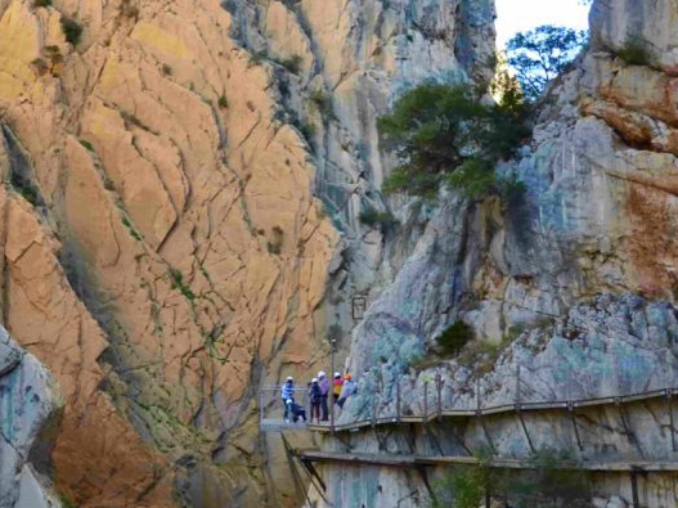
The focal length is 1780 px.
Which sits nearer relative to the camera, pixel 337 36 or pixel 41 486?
pixel 41 486

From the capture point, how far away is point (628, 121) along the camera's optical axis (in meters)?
34.3

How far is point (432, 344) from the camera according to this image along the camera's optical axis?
36918 millimetres

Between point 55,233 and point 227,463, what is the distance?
29.7 ft

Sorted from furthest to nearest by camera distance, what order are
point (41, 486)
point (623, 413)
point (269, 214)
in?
point (269, 214) → point (41, 486) → point (623, 413)

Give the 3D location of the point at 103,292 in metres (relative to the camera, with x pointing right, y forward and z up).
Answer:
(-7.52, 56.72, -1.23)

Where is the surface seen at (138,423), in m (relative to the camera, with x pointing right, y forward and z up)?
(-6.19, 54.77, -5.24)

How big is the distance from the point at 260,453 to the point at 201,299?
5.34 m

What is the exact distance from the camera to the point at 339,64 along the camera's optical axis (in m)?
59.1

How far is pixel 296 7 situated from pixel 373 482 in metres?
26.6

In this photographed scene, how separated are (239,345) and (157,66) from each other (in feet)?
31.7

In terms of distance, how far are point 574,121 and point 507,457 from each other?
690 cm

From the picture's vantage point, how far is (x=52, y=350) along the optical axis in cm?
5453

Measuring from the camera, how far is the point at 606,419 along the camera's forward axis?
1281 inches

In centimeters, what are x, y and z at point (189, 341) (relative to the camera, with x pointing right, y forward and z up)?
(-472, 5627, -277)

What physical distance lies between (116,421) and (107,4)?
1468 centimetres

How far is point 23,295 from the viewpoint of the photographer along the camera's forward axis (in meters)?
55.0

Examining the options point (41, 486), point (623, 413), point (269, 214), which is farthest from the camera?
point (269, 214)

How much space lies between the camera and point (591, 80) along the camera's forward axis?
35.5 metres

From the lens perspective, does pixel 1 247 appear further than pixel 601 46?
Yes

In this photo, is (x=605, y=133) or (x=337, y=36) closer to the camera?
(x=605, y=133)

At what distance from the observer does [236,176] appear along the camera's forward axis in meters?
57.4

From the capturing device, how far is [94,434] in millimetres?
53675
